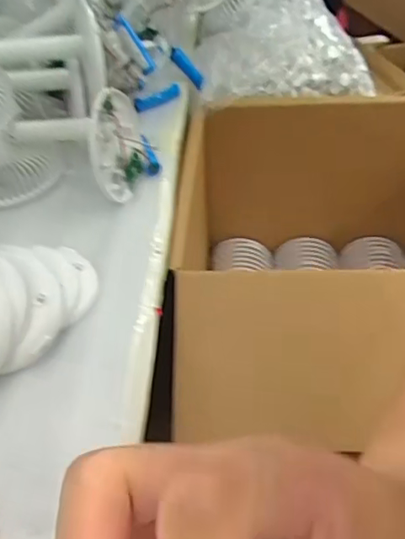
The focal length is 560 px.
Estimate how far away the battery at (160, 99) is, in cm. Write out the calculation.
Edge pixels: (134, 107), (181, 89)
Real span ≈ 6.5 cm
Span in the image = √((181 - 134)² + (107 - 89)²) = 50 px
Distance from the camera = focal length × real span / span in the image = 560 × 6.5 / 50 = 72.8 cm
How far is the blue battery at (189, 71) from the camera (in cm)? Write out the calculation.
Edge pixels: (171, 48), (203, 87)
Real span ≈ 7.2 cm
Span in the image = √((203 - 171)² + (87 - 48)²) = 50 px
Distance from the camera = focal length × real span / span in the image = 560 × 7.2 / 50 = 80.6 cm
